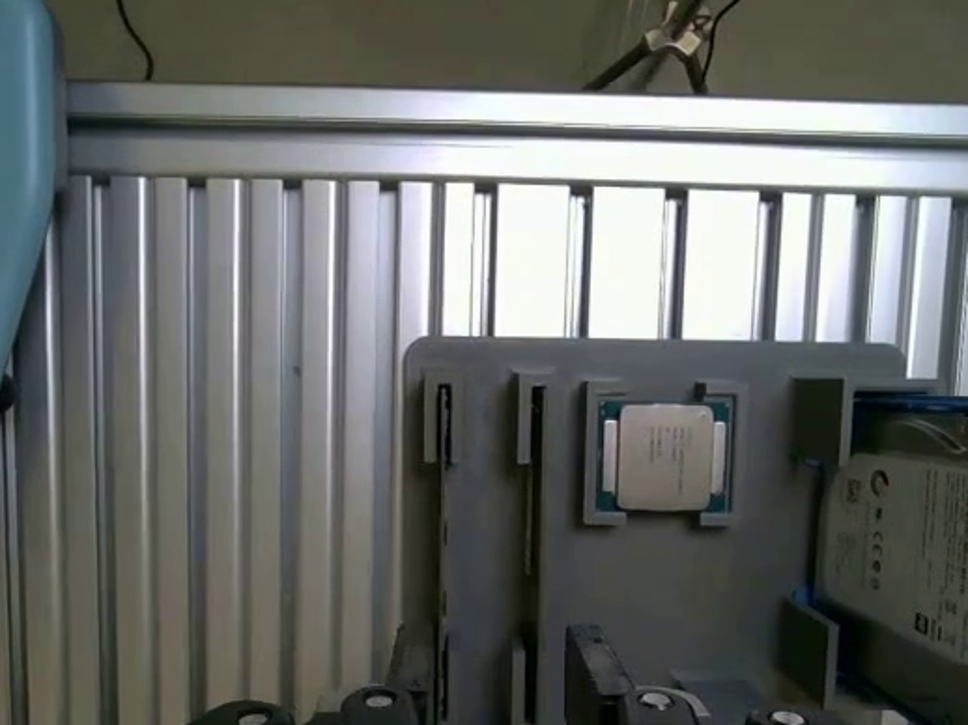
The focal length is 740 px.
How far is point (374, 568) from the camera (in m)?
0.316
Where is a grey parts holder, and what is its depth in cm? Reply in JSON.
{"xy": [509, 561], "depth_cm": 31.0}
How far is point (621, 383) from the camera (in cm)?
29.4
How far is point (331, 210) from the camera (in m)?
0.305
